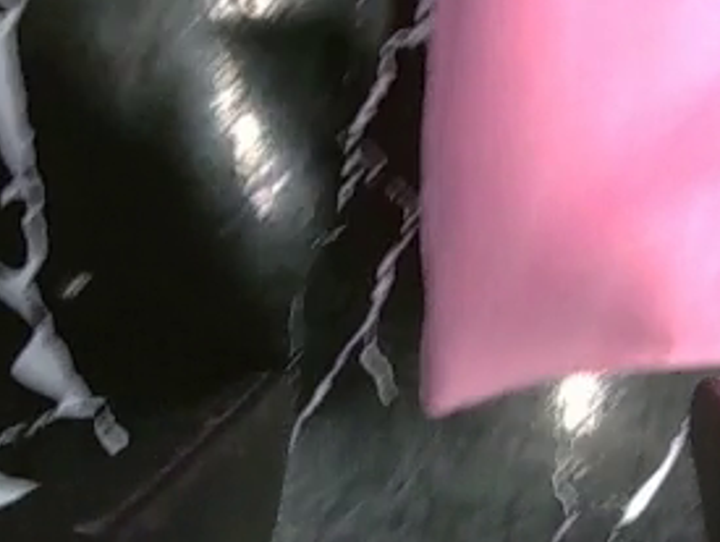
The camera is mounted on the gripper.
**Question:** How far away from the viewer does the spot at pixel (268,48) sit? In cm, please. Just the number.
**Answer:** 14.1

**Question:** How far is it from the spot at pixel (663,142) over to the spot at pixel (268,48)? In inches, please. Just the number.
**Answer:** 2.4

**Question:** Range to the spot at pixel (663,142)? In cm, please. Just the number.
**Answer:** 15.1

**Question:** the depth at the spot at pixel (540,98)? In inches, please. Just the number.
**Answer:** 5.7

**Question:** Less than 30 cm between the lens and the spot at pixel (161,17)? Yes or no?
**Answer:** yes

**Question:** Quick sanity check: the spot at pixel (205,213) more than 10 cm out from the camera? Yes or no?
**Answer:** yes

